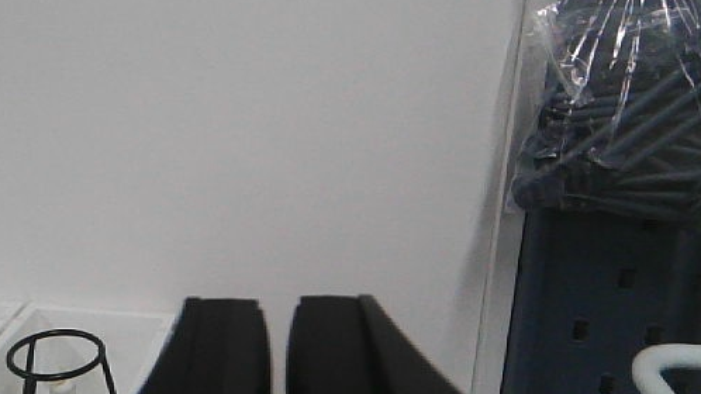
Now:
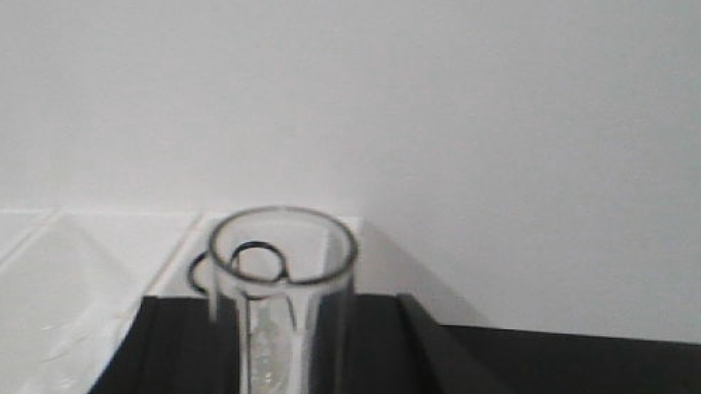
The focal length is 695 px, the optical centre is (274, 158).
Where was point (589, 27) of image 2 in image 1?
[364, 172]
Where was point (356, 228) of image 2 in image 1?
[170, 324]
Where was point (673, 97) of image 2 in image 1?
[422, 232]
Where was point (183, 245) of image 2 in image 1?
[3, 333]
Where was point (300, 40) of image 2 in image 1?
[138, 155]
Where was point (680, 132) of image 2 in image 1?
[427, 260]
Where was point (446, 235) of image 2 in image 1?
hidden
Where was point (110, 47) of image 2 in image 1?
out of view
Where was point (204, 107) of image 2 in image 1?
[43, 204]
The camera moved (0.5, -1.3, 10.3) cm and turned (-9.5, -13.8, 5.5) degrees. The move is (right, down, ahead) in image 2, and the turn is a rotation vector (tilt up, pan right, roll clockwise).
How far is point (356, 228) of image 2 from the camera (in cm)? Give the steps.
Match in image 1: (170, 324)
Lens distortion: small
Corrected for the turn = (170, 324) rotated by (9.5, 13.8, -5.5) degrees = (349, 206)
Shift in y = 206 − 228 = -22 px
Pixels from centre = 206 − 158 = 48 px
Depth = (focal length × move down − pixels from centre × move ahead) / shift = (695 × (-1.3) − 48 × 10.3) / (-22) = (-903.5 − 494.4) / (-22) = -1397.9 / (-22) = 63.5 cm
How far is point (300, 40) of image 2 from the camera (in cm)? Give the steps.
Match in image 1: (138, 155)
Lens distortion: small
Corrected for the turn = (138, 155) rotated by (9.5, 13.8, -5.5) degrees = (301, 44)
Shift in y = 44 − 40 = 4 px, too small to triangulate
Depth ≈ 58.9 cm
